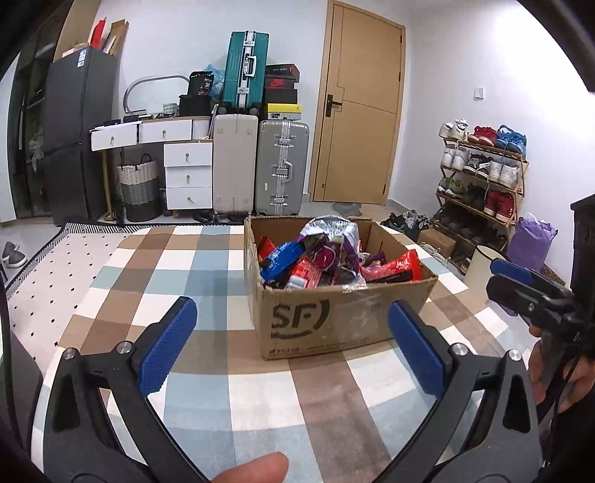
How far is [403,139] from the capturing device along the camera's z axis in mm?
2602

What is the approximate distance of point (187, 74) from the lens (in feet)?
5.51

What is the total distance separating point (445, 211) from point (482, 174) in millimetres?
616

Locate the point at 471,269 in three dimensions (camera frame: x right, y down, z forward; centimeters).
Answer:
(118.2, 23.7, 114.5)

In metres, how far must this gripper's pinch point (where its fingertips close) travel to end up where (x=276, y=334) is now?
0.12

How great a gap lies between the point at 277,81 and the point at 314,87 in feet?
1.97

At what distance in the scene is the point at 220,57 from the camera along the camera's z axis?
66.93 inches

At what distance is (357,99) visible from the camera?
2274 mm

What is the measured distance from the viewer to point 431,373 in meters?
0.06

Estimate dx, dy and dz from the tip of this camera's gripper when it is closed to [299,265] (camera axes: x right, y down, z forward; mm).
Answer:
(10, 2, 133)

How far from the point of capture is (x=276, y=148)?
175.3 cm

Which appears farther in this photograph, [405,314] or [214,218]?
[214,218]

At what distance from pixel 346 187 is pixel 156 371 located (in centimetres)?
280.1

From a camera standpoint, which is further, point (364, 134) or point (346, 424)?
point (364, 134)

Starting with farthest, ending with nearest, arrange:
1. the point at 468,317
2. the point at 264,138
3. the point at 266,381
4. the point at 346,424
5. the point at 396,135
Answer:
the point at 396,135
the point at 264,138
the point at 468,317
the point at 266,381
the point at 346,424

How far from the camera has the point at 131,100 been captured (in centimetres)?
153.5

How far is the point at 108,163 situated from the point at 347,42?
2.88 meters

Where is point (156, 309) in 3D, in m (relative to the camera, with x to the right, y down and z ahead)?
(-0.210, 0.118, 0.298)

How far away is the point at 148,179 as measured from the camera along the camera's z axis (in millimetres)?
1657

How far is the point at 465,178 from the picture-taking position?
4.995 feet

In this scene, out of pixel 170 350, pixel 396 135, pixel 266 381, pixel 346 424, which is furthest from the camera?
pixel 396 135

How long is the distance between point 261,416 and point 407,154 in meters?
3.07

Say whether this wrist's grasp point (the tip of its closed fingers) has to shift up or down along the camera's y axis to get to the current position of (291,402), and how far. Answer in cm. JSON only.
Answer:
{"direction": "down", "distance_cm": 15.1}

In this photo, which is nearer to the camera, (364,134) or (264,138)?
(264,138)

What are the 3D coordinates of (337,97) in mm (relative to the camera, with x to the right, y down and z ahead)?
(524, -1541, 2227)

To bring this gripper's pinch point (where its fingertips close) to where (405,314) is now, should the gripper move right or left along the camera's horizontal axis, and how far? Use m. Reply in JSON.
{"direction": "right", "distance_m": 0.052}

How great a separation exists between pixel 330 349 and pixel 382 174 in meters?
2.89
